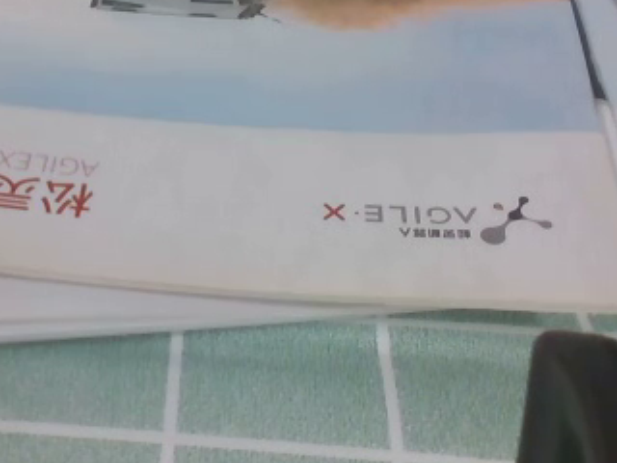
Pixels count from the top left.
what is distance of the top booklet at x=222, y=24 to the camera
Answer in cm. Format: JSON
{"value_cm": 36.3}
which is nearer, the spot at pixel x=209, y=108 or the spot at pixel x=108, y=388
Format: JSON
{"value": "spot at pixel x=108, y=388"}
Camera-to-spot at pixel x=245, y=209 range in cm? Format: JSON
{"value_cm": 30.3}
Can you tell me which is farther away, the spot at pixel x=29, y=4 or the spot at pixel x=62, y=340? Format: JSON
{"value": "spot at pixel x=29, y=4"}
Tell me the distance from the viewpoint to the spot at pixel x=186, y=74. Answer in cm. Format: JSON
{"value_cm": 34.5}
